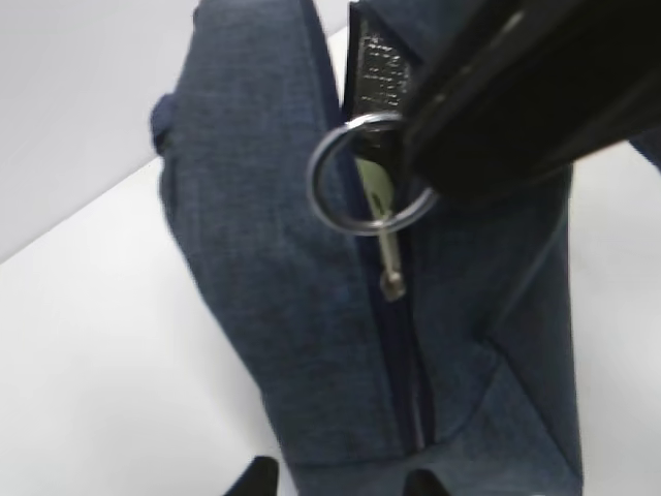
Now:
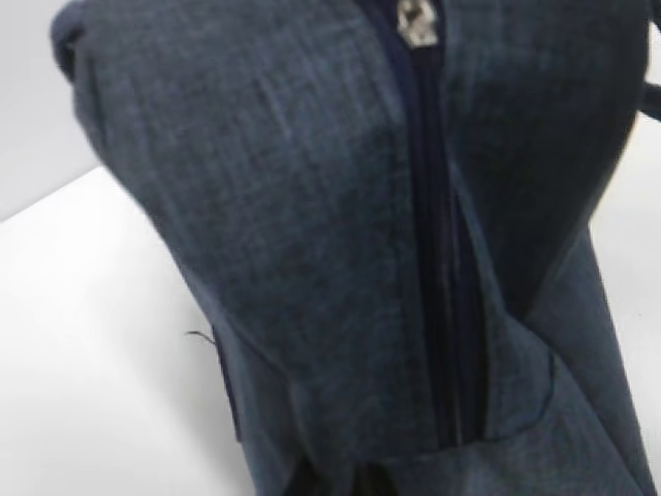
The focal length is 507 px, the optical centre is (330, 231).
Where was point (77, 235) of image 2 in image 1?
[147, 217]
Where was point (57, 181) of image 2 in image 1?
[124, 169]
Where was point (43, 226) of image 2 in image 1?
[117, 211]
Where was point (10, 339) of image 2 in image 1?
[101, 308]
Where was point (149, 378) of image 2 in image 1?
[217, 338]
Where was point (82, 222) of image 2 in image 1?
[149, 206]
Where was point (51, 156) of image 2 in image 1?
[118, 148]
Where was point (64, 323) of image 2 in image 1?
[144, 294]
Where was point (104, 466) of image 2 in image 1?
[188, 407]
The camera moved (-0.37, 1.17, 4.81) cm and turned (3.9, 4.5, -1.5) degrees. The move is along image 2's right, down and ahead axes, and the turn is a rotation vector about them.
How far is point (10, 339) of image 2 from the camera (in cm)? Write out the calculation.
Match in image 1: (101, 308)
Lens distortion: small
Without the rotation = (101, 308) rotated by (-3.9, -4.5, 1.5) degrees = (45, 341)
Disparity in x = 45 − 10 = 35 px
Pixels from centre = 45 − 330 = -285 px
Depth = (focal length × move right − pixels from centre × move ahead) / disparity = (507 × (-0.37) − (-285) × 4.81) / 35 = (-187.59 − (-1370.85)) / 35 = 1183.26 / 35 = 33.8 cm
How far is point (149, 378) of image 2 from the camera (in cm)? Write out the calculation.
Match in image 1: (217, 338)
Lens distortion: small
Without the rotation = (217, 338) rotated by (-3.9, -4.5, 1.5) degrees = (169, 374)
Disparity in x = 169 − 149 = 20 px
Pixels from centre = 169 − 330 = -161 px
Depth = (focal length × move right − pixels from centre × move ahead) / disparity = (507 × (-0.37) − (-161) × 4.81) / 20 = (-187.59 − (-774.41)) / 20 = 586.82 / 20 = 29.3 cm
